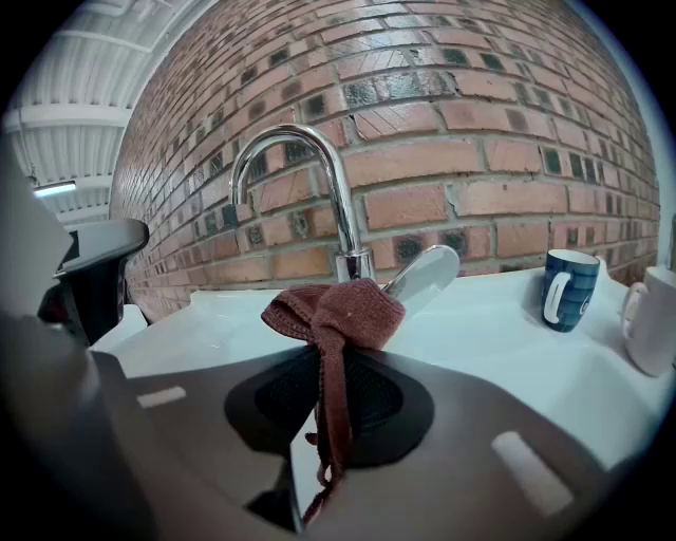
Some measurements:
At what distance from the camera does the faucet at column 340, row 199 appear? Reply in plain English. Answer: The distance between the lens and the faucet at column 340, row 199 is 5.9 in.
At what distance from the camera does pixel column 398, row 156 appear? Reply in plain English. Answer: The distance between the lens and pixel column 398, row 156 is 7.1 in.
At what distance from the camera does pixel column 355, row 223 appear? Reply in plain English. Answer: The distance between the lens and pixel column 355, row 223 is 6.2 in.
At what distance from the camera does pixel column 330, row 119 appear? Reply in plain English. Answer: The distance between the lens and pixel column 330, row 119 is 7.4 in.
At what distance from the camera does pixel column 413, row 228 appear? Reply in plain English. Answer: The distance between the lens and pixel column 413, row 228 is 8.0 in.
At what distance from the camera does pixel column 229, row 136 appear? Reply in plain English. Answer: The distance between the lens and pixel column 229, row 136 is 9.2 in.
